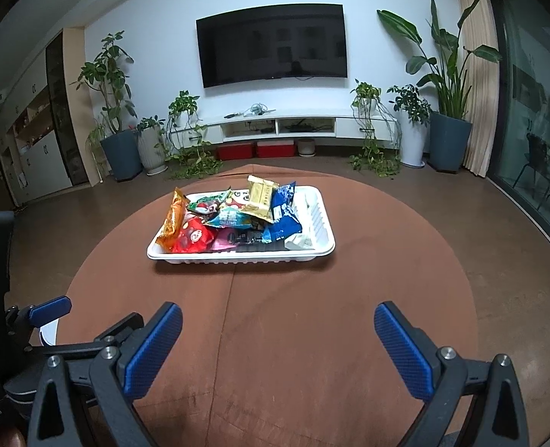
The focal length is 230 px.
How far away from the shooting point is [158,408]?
15.6 centimetres

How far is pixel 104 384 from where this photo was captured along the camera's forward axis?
0.138ft

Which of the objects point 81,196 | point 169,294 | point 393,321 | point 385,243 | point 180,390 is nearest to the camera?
point 393,321

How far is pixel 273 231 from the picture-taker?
337 millimetres

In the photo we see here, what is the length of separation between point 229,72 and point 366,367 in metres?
2.382

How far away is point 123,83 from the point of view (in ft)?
5.583

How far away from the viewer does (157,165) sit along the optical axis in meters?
2.183

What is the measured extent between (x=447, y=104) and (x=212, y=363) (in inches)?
97.07

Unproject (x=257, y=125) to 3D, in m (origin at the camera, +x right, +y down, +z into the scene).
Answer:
(-0.162, -0.918, 2.043)

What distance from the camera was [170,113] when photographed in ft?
6.339

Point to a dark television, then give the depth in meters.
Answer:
(271, 45), 1.706 meters

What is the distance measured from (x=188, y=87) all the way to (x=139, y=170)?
106.9 centimetres

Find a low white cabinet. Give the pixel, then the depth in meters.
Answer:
(296, 123), 2.063 meters

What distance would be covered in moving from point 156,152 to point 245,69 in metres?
1.206

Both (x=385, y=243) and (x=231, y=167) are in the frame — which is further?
(x=231, y=167)

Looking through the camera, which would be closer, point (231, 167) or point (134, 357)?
point (134, 357)

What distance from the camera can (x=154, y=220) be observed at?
0.467m

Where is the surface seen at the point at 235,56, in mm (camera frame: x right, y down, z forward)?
(-377, -1588, 1779)

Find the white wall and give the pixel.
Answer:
[155,49]

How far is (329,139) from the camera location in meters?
2.039
